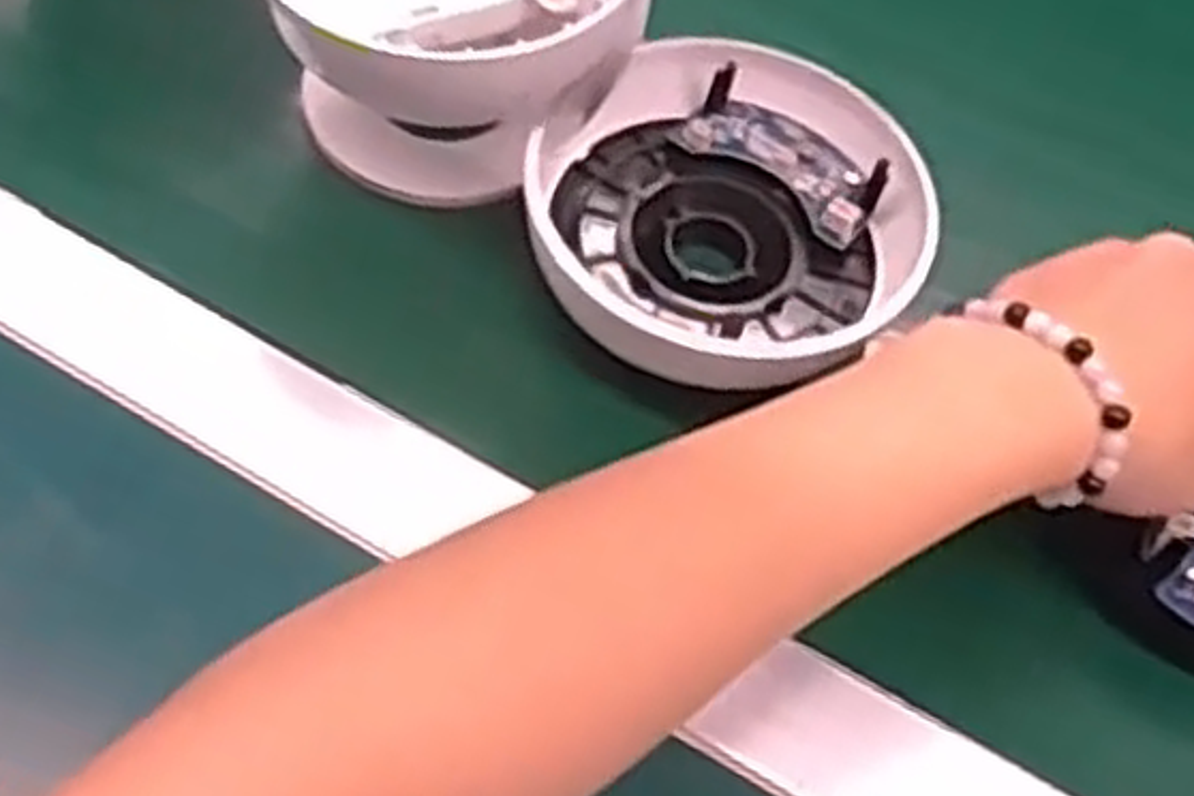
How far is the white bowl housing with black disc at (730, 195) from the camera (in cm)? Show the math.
Endpoints: (522, 211), (940, 211)
Real size: about 12.4 cm
Apparent size = 940 - 522 = 418 px
Focal length: about 1420 px
Distance = focal length * real size / apparent size = 1420 * 12.4 / 418 = 42.1 cm
